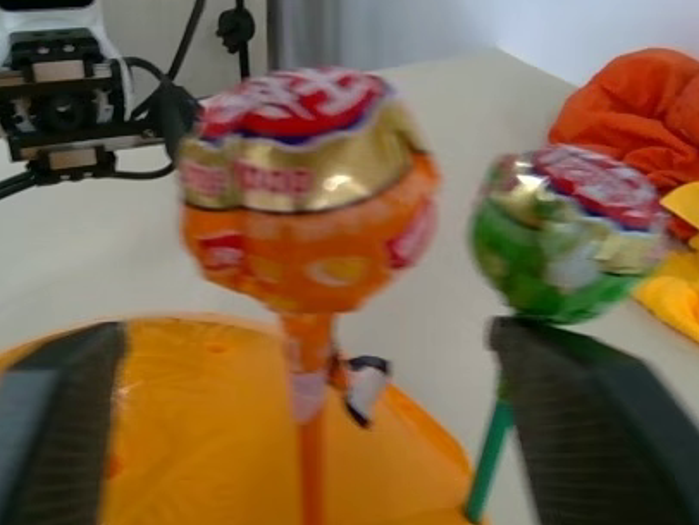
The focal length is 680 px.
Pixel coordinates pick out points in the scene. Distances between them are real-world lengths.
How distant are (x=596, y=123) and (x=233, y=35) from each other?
63.5 cm

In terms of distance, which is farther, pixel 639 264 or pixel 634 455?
pixel 639 264

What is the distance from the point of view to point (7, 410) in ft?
0.227

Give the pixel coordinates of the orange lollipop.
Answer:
(307, 193)

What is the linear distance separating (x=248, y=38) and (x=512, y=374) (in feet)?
3.571

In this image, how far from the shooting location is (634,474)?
0.071 m

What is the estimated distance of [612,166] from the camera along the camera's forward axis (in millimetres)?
116

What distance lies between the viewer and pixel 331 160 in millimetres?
93

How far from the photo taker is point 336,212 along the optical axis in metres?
0.092

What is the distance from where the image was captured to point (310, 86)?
0.100 m

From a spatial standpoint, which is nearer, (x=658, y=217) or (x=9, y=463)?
(x=9, y=463)

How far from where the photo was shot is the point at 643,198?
0.109 meters

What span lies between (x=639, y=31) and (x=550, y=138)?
0.187 metres

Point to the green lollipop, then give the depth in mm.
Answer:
[565,233], 105 mm

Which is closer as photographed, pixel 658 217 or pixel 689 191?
pixel 658 217

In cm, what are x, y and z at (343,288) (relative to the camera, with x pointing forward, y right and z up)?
(9.7, -0.1, -0.4)

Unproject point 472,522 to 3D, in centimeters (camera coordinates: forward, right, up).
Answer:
(13.5, 2.4, -5.1)

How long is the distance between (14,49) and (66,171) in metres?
0.057

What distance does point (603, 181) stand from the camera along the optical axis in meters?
0.111
